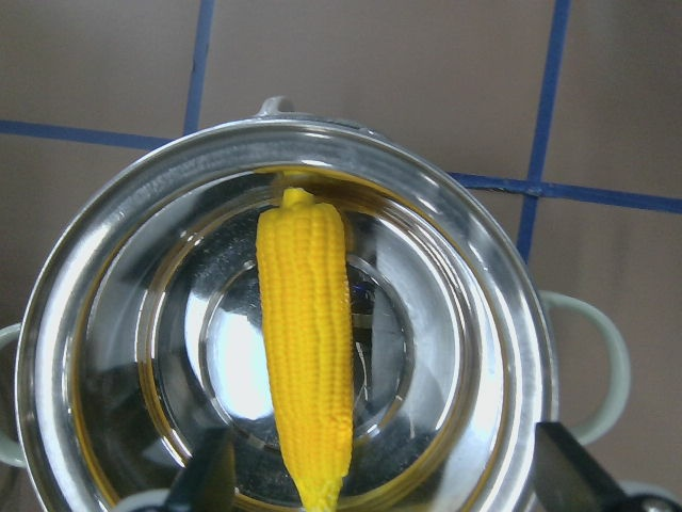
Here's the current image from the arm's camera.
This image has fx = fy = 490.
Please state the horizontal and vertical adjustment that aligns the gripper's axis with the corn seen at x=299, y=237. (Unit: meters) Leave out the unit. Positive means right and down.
-0.035, -0.058
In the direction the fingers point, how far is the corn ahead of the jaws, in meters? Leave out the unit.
0.097
